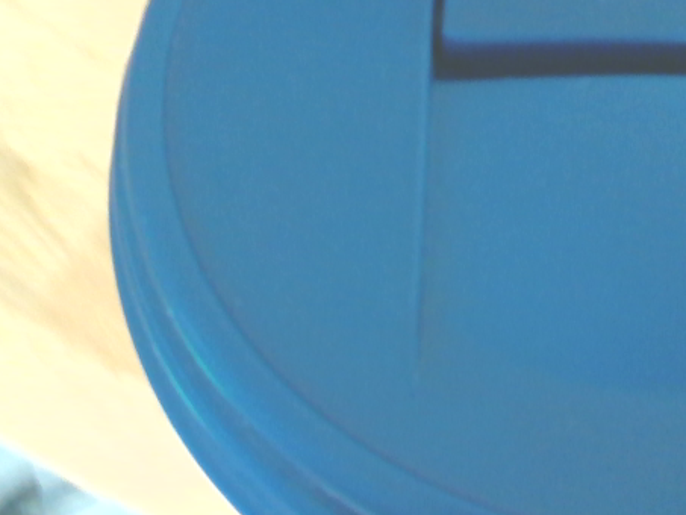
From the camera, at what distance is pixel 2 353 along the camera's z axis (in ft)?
1.104

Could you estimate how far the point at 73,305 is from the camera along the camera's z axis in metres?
0.336

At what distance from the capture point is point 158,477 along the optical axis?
359 mm

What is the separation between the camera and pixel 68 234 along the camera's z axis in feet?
1.080

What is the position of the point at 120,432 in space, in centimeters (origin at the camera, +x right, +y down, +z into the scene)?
(-8.5, 6.7, 35.3)

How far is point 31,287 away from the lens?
33.2cm

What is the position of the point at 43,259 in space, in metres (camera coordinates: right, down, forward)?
(-0.106, 0.001, 0.330)

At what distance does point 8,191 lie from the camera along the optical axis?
322mm

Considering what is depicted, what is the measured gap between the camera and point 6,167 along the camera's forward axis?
320 mm

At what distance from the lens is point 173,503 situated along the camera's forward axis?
0.363m

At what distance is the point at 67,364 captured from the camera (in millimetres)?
342
